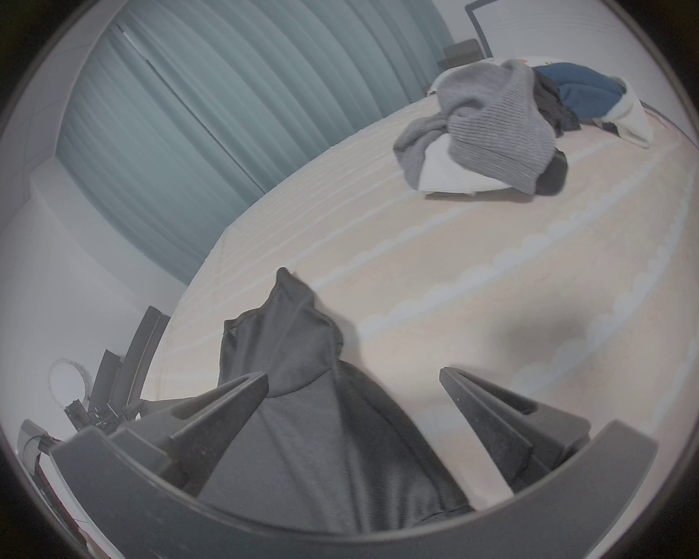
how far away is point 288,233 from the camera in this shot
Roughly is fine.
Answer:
About 14 in
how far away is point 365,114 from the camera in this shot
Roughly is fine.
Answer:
About 37 in
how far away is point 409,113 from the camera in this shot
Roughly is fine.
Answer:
About 22 in
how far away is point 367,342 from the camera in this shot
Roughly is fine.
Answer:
About 5 in
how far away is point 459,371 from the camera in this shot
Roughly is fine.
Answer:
About 3 in
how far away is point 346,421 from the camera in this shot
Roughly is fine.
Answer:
About 4 in
